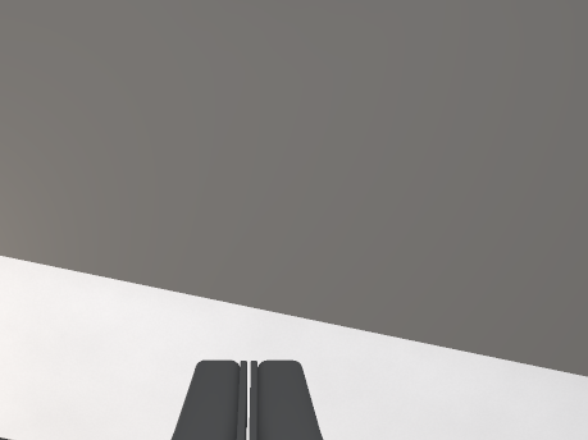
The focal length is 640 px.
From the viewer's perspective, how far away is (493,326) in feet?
0.752

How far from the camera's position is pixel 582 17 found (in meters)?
0.194

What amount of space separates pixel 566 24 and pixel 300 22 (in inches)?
3.13

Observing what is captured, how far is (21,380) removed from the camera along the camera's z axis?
23.2cm

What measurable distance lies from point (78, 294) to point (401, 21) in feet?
0.462

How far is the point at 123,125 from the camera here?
0.653ft

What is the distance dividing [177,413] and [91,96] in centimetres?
12.1

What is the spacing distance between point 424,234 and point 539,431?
93mm

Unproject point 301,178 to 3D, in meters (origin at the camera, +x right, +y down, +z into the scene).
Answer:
(0.002, -0.014, 0.208)

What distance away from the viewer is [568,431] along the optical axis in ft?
0.816

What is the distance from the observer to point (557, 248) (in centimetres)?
22.0

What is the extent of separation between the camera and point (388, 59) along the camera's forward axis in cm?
19.6

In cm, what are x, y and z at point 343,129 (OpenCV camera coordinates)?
(1.6, -2.9, 20.3)

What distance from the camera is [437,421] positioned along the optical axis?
0.245 m

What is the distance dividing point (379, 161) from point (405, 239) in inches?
1.13

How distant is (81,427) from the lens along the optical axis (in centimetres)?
24.0

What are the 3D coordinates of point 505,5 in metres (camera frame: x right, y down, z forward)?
(0.063, -0.064, 0.192)
